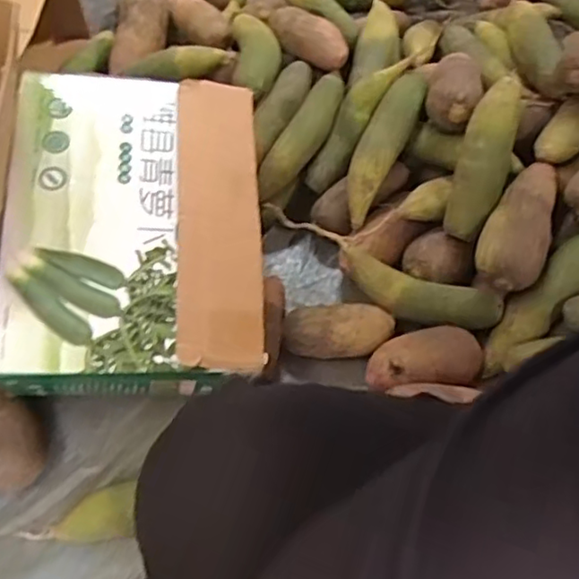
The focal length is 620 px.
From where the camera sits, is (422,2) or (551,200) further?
(422,2)

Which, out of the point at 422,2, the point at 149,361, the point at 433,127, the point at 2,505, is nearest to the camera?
the point at 149,361

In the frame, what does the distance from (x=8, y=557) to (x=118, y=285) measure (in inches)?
12.69

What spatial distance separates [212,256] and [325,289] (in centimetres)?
23.3

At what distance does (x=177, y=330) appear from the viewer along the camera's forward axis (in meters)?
0.644

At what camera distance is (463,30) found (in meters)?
0.963

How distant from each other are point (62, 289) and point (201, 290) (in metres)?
0.141

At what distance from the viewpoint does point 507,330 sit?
2.504ft

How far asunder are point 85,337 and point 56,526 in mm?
228

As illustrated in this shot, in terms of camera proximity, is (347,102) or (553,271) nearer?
(553,271)

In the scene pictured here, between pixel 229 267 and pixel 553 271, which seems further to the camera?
pixel 553 271

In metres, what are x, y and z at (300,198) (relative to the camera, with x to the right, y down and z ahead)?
(0.016, -0.130, 0.880)

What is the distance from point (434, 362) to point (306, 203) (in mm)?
297

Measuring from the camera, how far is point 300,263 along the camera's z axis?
0.880 meters

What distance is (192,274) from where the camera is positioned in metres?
0.664

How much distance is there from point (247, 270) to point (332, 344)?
15.6cm

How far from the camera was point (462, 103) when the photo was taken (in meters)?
0.774

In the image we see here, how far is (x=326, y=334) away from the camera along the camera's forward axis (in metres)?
0.761

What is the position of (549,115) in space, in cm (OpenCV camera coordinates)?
(35.2, -23.6, 83.6)

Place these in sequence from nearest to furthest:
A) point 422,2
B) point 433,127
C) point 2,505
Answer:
point 2,505 → point 433,127 → point 422,2

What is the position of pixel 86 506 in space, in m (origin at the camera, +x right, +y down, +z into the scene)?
(-0.215, 0.230, 0.662)

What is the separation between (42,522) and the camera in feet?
2.280

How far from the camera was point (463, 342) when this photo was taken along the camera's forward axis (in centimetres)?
73.7
